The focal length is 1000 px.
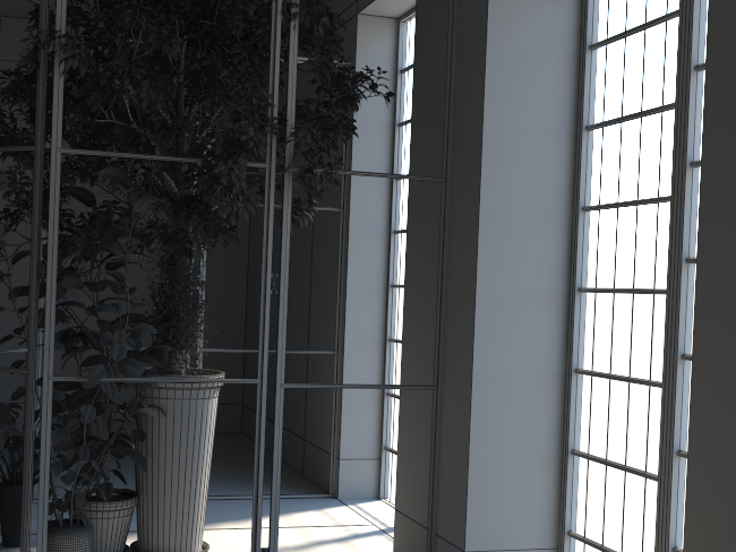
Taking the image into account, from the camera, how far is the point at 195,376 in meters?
5.73

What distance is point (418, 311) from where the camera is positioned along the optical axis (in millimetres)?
5860

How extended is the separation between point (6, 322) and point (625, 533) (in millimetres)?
7406

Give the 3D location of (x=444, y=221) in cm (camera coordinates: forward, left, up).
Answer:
(550, -41, 30)

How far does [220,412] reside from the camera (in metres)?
11.0

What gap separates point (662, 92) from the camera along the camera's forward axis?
4.72 m

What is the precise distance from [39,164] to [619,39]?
2915 mm

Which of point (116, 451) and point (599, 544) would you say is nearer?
point (599, 544)

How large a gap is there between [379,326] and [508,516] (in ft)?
9.39

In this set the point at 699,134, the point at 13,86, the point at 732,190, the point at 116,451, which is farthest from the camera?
the point at 116,451

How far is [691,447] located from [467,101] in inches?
97.0

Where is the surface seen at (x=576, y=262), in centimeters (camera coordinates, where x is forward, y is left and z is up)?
(529, -108, 7)

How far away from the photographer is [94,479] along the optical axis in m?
5.54

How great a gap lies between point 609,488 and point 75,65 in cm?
329

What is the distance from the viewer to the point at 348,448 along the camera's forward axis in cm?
778

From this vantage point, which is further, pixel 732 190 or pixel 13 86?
pixel 13 86

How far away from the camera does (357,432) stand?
7.81m

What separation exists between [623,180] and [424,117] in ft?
4.53

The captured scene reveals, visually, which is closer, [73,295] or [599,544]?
[599,544]

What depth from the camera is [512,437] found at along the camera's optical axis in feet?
17.1

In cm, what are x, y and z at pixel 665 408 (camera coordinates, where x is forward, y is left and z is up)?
(453, -131, -59)

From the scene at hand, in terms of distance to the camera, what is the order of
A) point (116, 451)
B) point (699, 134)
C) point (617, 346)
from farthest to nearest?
point (116, 451) > point (617, 346) > point (699, 134)

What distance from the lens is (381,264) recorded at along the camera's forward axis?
310 inches
